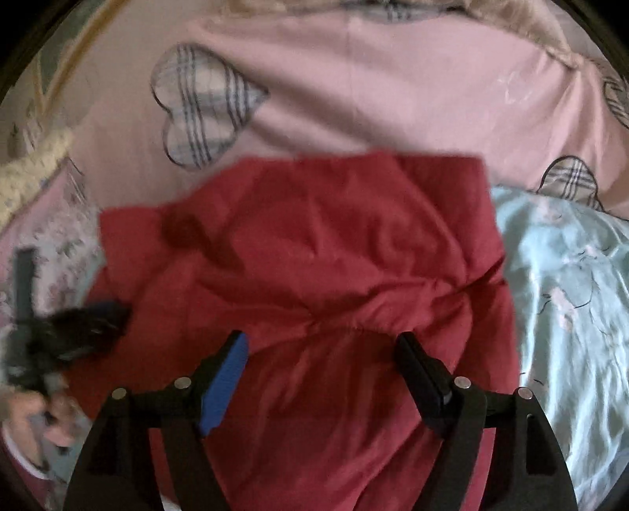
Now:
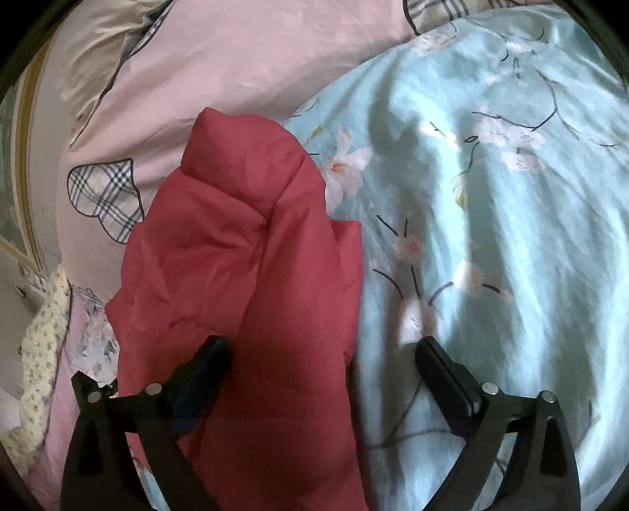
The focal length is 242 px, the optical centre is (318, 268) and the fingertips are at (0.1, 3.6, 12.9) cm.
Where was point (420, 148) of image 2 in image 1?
[527, 288]
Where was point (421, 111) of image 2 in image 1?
[532, 262]
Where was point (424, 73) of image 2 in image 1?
[541, 236]
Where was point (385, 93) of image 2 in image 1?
[517, 234]
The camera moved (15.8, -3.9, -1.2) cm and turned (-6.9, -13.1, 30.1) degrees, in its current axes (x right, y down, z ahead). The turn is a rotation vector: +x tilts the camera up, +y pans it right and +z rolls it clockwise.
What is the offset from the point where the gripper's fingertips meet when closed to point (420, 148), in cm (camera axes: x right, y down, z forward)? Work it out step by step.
Match in image 1: (527, 288)
Lens distortion: too large to triangulate
Depth by eye ≈ 13.6 cm
Right of the camera ≈ 6.8 cm
Down from the camera ≈ -8.0 cm
From the fingertips = (right, down, depth) - fingertips = (6.8, -8.0, 13.6) - (0.1, 3.6, 12.9) = (6.7, -11.6, 0.7) cm
If I closed now, would that point be between the fingertips? no
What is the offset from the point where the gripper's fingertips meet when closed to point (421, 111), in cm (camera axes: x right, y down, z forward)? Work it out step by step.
Match in image 1: (532, 262)
Lens distortion: too large to triangulate
Depth by eye ≈ 13.8 cm
Right of the camera ≈ 7.5 cm
Down from the camera ≈ -11.5 cm
From the fingertips = (right, down, depth) - fingertips = (7.5, -11.5, 13.8) - (0.1, 3.6, 12.9) = (7.4, -15.1, 0.9) cm
If I closed now, would that point be between the fingertips? no
